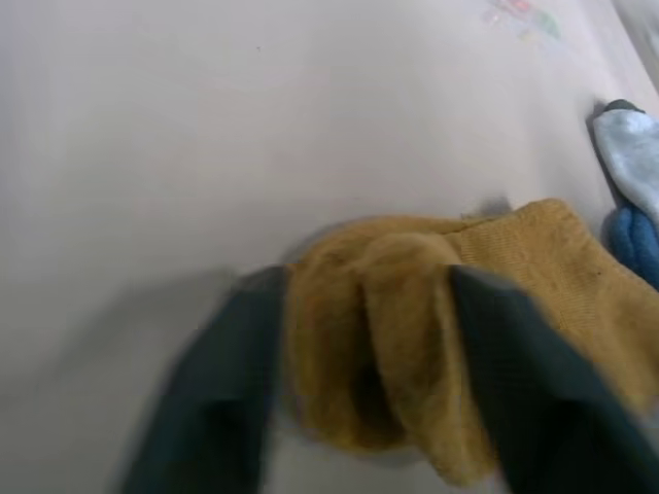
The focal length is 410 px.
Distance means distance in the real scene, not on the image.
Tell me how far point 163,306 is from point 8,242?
0.121 feet

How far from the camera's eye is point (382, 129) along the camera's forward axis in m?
0.17

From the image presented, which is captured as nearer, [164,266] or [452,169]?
[164,266]

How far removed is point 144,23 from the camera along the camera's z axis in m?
0.13

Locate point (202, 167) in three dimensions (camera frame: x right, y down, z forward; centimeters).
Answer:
(-3.9, -2.6, 12.2)

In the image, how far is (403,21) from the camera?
216 mm

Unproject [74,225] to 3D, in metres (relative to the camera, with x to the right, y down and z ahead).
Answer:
(-0.063, -0.007, 0.099)

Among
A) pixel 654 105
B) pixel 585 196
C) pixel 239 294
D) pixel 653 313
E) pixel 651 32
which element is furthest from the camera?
pixel 651 32

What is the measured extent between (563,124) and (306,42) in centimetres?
19.7

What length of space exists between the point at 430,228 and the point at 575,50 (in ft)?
1.01

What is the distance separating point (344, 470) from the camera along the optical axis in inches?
3.78

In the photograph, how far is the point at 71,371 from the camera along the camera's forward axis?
0.09 m

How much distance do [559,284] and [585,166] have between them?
0.433 ft

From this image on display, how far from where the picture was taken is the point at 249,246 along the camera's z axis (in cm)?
11.7

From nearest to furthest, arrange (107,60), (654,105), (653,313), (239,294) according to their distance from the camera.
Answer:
1. (239,294)
2. (107,60)
3. (653,313)
4. (654,105)

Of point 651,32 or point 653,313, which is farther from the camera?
point 651,32

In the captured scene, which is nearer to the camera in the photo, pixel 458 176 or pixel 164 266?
pixel 164 266

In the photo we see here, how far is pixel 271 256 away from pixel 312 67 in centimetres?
9.2

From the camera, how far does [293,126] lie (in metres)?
0.15

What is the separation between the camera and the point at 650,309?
179 millimetres

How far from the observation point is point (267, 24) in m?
0.16

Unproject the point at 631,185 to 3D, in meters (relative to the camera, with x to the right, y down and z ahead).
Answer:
(0.201, -0.045, 0.264)

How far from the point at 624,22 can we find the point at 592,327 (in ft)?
1.60
